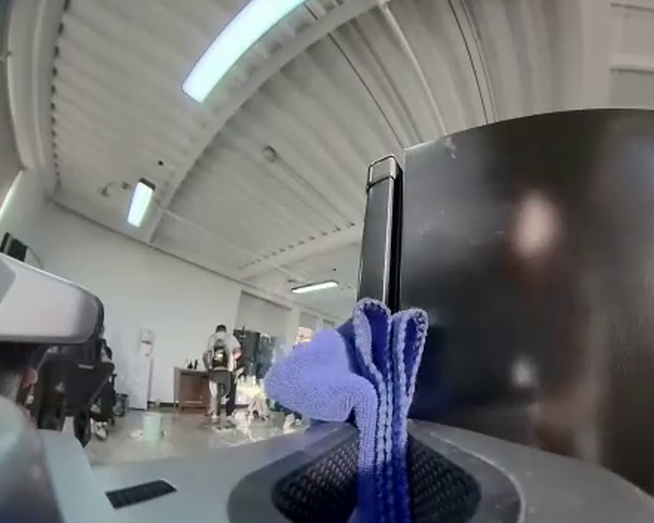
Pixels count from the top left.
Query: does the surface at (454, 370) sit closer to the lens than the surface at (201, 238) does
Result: yes
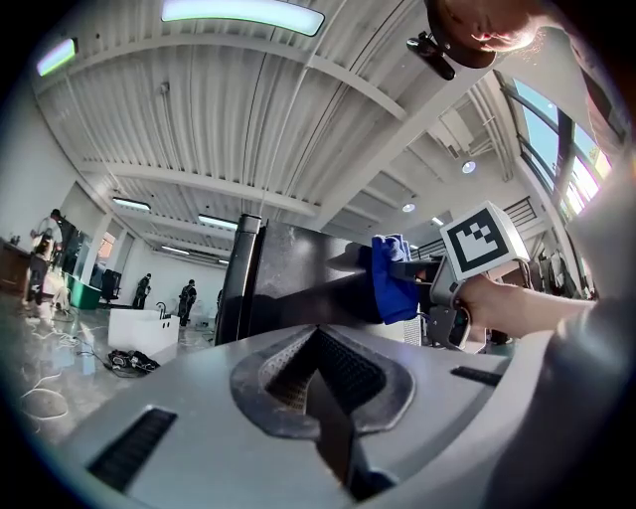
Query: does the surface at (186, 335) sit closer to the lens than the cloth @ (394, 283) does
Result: no
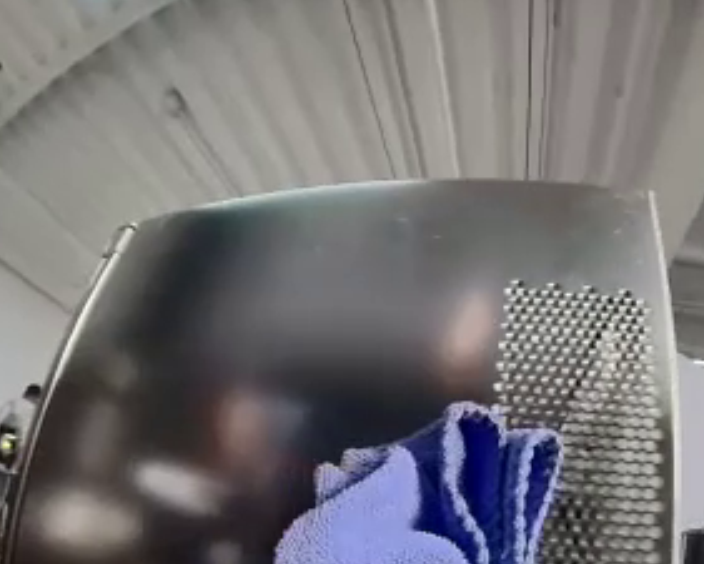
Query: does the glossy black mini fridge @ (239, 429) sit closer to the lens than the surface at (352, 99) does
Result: yes
